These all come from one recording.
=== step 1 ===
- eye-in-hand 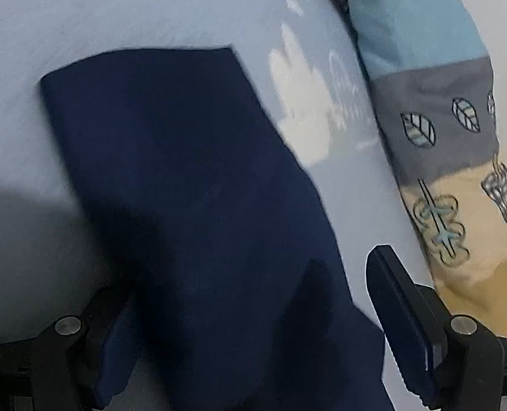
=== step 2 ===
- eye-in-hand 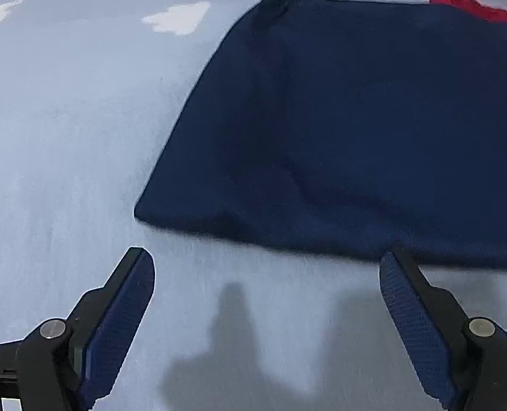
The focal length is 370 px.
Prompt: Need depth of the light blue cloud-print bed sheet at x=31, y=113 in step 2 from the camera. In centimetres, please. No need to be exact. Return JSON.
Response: {"estimate_cm": 28}

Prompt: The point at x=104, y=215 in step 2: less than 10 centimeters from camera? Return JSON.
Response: {"estimate": false}

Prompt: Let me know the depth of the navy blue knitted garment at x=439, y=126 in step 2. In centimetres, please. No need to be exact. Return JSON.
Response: {"estimate_cm": 22}

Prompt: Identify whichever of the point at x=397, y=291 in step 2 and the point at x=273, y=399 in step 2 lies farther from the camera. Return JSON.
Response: {"estimate": "point at x=273, y=399 in step 2"}

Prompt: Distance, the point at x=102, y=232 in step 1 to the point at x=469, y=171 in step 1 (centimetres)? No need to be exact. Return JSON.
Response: {"estimate_cm": 44}

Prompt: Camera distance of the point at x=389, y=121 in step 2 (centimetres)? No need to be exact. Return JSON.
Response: {"estimate_cm": 22}

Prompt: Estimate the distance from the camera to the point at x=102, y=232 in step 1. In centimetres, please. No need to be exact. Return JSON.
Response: {"estimate_cm": 9}

